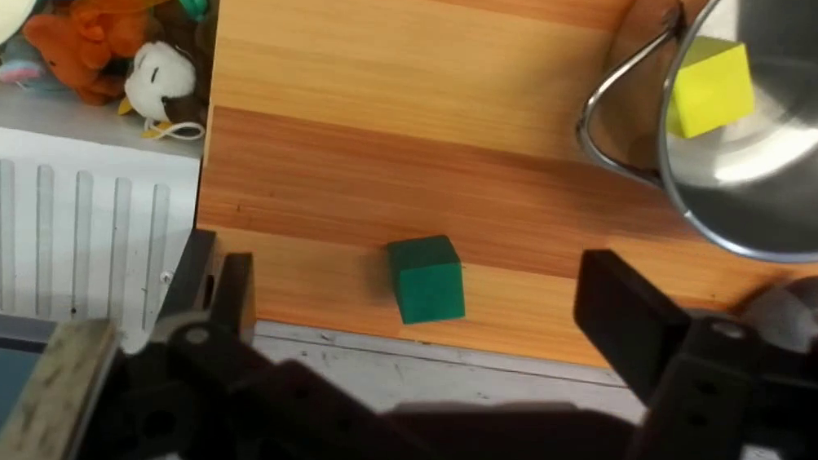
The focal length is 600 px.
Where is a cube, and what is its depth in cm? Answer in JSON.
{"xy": [428, 287], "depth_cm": 28.2}
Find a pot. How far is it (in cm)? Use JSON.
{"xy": [641, 38], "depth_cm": 23.2}
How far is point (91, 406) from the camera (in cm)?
9.2
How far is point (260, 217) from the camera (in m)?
0.295
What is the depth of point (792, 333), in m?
0.275
